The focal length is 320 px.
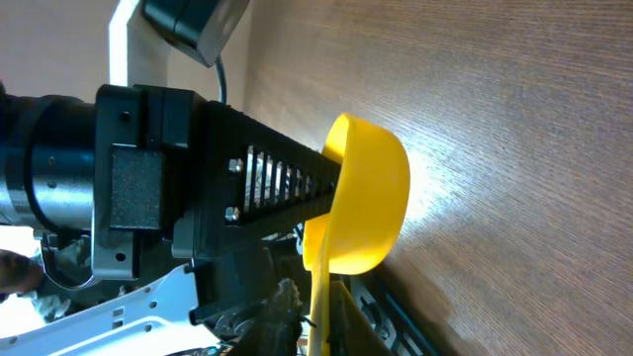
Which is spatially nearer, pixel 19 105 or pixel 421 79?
pixel 19 105

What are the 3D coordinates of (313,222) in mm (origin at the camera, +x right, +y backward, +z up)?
(0, -161, -22)

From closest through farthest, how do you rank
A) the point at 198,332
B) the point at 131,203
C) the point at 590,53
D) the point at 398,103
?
1. the point at 131,203
2. the point at 590,53
3. the point at 198,332
4. the point at 398,103

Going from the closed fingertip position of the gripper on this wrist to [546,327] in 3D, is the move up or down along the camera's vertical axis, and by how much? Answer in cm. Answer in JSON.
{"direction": "down", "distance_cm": 5.6}

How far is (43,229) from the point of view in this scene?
12.5cm

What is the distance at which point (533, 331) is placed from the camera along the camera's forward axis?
0.649ft

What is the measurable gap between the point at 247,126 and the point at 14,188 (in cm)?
8.6

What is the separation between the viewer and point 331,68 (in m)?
0.408

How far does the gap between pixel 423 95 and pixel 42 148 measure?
25.5 centimetres

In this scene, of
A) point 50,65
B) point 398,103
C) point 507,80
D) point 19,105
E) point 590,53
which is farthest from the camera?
point 50,65

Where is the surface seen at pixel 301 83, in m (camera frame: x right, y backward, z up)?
(-0.019, -0.489, 0.143)

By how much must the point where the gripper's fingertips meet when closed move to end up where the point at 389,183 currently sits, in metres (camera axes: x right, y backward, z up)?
(0.028, -0.024, 0.033)

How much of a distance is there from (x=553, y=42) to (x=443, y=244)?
156 millimetres

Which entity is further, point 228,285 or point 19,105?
point 228,285

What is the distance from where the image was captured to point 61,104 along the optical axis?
12.9 centimetres

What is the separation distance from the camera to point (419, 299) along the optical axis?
0.284 m

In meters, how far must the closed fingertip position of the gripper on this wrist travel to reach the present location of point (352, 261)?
0.035

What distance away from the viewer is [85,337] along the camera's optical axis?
254 millimetres

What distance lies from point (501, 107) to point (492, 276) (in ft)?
0.380

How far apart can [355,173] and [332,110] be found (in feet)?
0.998

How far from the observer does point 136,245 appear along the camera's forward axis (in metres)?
0.107

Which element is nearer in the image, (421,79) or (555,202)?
(555,202)

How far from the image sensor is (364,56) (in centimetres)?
34.5

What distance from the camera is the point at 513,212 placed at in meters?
0.207

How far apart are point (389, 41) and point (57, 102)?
27.1cm

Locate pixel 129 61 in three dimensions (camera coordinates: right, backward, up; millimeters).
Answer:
(-71, -123, 45)

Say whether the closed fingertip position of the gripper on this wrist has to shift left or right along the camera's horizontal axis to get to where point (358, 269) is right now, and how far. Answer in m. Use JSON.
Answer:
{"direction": "right", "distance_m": 0.019}
